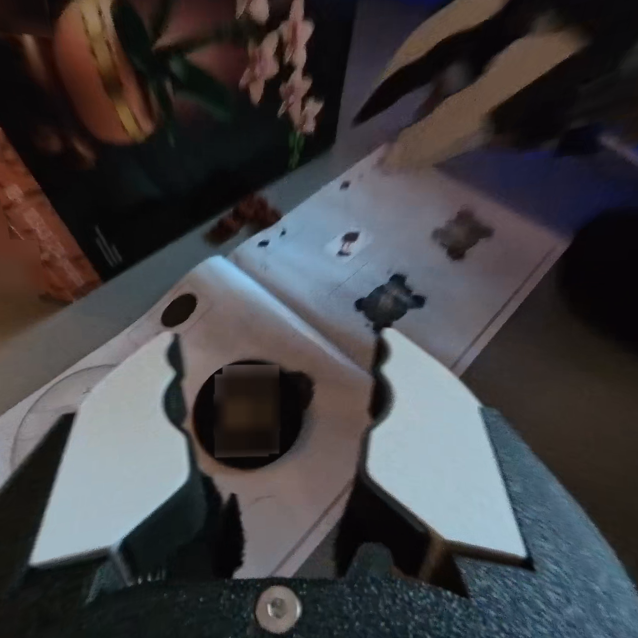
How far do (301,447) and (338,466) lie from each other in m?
0.02

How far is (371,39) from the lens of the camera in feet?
1.56

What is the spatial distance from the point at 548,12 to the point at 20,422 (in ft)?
1.12

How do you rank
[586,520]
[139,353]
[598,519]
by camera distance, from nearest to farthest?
1. [586,520]
2. [139,353]
3. [598,519]

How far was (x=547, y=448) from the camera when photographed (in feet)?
0.72

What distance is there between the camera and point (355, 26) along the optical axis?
1.613 feet

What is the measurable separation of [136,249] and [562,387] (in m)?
0.29

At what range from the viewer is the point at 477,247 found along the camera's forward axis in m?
0.30

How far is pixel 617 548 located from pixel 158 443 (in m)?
0.24

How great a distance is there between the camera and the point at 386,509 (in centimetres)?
6.7

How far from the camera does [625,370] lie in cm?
25.4

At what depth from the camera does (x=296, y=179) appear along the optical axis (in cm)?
32.7

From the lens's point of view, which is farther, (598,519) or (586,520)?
(598,519)

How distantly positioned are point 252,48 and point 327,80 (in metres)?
0.08

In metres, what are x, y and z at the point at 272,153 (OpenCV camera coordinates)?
(-0.040, -0.127, 0.298)

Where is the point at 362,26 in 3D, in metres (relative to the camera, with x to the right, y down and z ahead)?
(0.046, -0.349, 0.493)

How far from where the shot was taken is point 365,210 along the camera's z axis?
31.4cm

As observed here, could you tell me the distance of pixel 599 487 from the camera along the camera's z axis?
0.688 feet

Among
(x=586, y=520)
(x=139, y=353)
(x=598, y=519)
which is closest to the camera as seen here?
(x=586, y=520)

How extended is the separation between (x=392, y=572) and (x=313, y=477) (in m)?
0.13

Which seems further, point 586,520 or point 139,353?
point 139,353

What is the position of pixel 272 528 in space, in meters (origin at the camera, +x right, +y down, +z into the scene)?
(-0.025, 0.108, 0.175)
